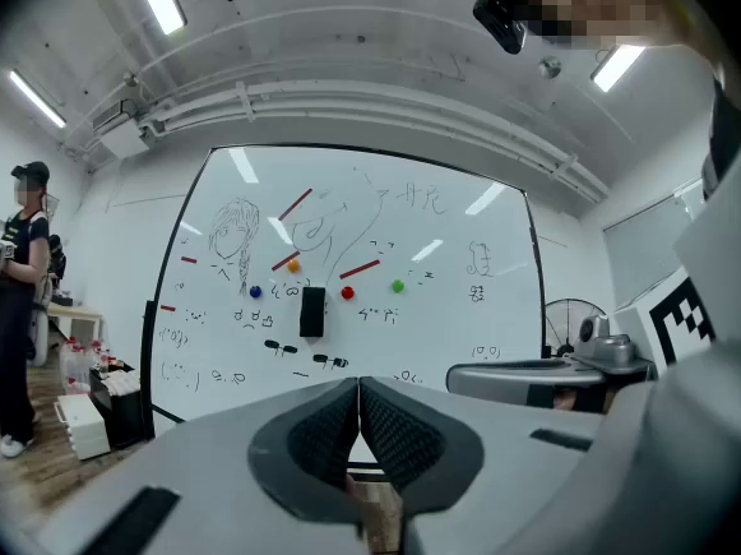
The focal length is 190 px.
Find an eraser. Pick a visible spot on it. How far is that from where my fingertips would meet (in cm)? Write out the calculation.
Where the fingertips would meet: pixel (368, 373), depth ≈ 11.0 cm
Eraser: pixel (313, 313), depth ≈ 40.9 cm
Ahead = object depth − fingertip depth = 40.9 − 11.0 = 29.9 cm
Right of the fingertips ≈ -10.0 cm
Down from the fingertips ≈ 0.8 cm
Straight-line distance = √(ahead² + right² + down²) = √(29.9² + (-10.0)² + 0.8²) = 31.5 cm
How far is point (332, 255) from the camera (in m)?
0.471
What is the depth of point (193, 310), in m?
0.423
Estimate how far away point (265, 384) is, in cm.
40.1
